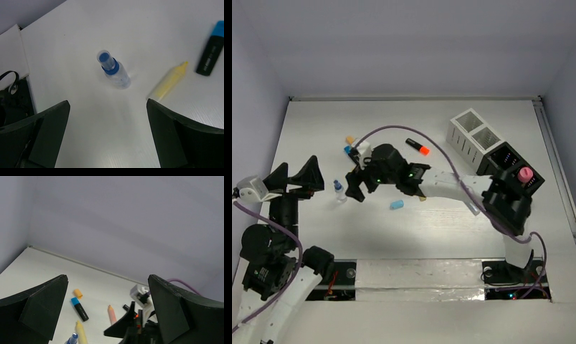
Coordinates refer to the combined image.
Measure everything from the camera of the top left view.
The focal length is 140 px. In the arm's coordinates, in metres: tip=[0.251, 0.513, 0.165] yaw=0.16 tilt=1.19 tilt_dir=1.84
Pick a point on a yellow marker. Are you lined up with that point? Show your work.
Yellow marker: pixel (168, 84)
Where the gripper would land if lowered straight down: (127, 114)
Gap right in the picture ≈ 0.080 m
Gap up in the picture ≈ 0.050 m
Picture right, in the arm's axes = (cos(yaw), sin(yaw)) = (cos(0.16), sin(0.16)) = (0.987, 0.159)
Picture up, in the arm's axes = (-sin(yaw), cos(yaw)) = (-0.159, 0.987)
Move = gap right * picture right + gap up * picture up = 0.080 * (0.987, 0.159) + 0.050 * (-0.159, 0.987) = (0.071, 0.062) m
New position = tip + move = (0.251, 0.513) + (0.071, 0.062) = (0.322, 0.575) m
Length of the move = sqrt(0.071^2 + 0.062^2) = 0.094 m
Lined up (within 0.02 m)? 0.094 >= 0.02, so no
